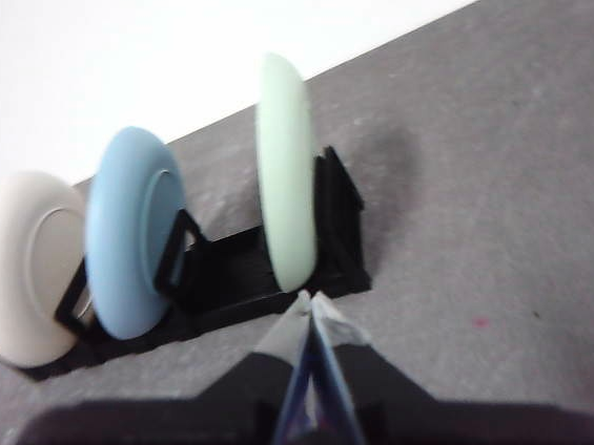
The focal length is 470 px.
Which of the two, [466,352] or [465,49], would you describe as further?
[465,49]

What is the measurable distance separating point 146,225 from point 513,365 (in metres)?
0.297

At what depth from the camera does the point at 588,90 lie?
1.436 feet

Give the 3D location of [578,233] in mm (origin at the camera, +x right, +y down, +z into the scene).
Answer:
(206, 8, 341)

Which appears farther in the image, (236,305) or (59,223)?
(59,223)

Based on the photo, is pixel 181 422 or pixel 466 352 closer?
pixel 181 422

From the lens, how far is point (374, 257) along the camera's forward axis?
0.425 meters

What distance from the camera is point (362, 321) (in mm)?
384

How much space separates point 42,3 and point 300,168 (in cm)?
62.0

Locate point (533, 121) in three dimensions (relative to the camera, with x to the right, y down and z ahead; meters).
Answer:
(0.225, -0.097, 0.445)

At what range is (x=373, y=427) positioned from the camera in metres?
0.065

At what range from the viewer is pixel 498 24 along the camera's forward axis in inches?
23.53

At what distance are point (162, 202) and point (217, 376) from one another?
0.166m

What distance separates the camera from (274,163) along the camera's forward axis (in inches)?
12.19

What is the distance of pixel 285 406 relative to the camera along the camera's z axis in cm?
8.4

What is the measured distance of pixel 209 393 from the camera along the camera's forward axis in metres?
0.082

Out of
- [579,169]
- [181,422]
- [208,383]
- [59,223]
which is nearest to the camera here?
[181,422]

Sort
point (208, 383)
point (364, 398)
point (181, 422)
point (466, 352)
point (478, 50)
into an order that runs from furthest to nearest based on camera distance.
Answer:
1. point (478, 50)
2. point (208, 383)
3. point (466, 352)
4. point (364, 398)
5. point (181, 422)

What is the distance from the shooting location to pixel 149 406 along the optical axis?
2.27 inches

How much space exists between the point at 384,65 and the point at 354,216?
320 millimetres

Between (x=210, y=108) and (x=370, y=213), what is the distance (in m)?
0.452

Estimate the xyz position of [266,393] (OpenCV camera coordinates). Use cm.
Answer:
(-0.5, 2.9, 8.1)

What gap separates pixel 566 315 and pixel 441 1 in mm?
532
